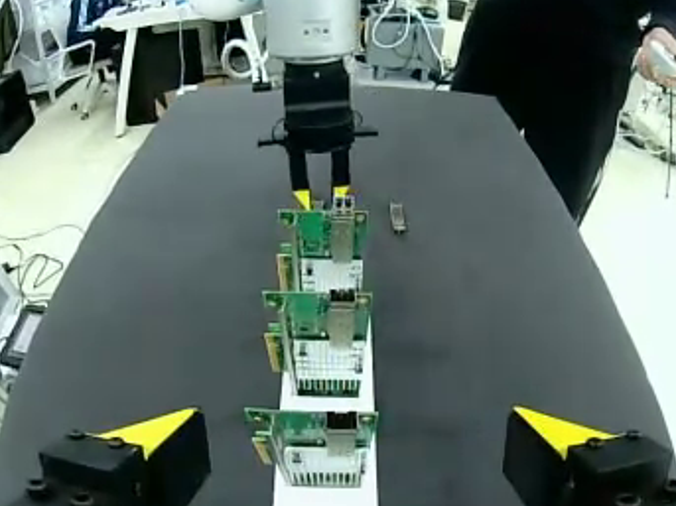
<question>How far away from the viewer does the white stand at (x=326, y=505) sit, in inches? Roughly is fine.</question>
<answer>about 11 inches</answer>
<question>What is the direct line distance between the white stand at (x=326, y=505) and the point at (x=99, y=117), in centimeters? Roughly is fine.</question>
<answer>about 314 centimeters</answer>
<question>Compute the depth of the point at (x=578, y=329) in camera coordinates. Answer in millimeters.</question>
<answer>about 385 millimeters</answer>
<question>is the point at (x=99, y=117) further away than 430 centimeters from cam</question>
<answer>no</answer>
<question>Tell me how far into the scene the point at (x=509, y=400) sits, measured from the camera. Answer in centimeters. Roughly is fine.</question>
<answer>about 33 centimeters</answer>
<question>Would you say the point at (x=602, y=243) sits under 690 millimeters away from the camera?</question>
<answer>no</answer>
